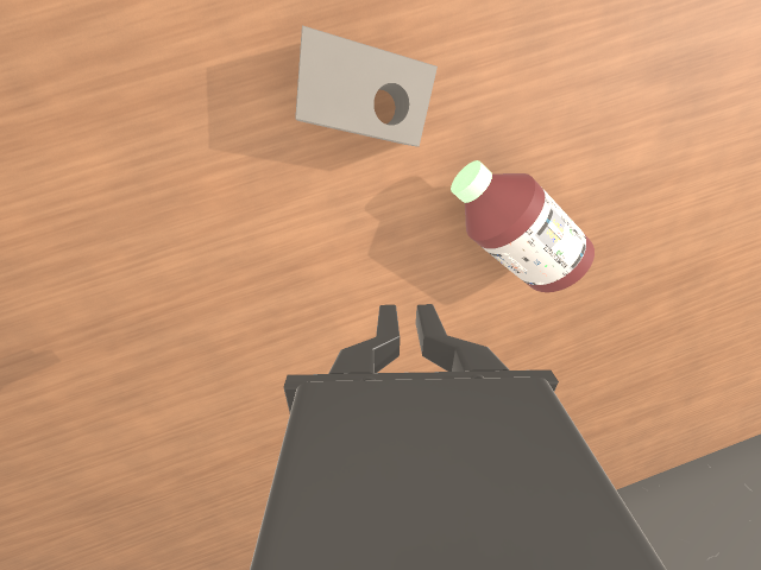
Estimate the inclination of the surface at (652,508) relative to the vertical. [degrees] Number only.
0
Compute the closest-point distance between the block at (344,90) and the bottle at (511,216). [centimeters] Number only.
4.6
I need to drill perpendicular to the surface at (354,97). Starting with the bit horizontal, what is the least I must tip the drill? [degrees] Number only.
90
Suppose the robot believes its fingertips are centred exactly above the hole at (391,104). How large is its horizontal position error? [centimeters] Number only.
9.4
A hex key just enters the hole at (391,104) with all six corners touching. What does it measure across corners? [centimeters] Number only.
2.4
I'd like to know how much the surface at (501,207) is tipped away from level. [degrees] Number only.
38
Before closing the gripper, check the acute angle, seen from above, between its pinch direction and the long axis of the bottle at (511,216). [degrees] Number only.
38
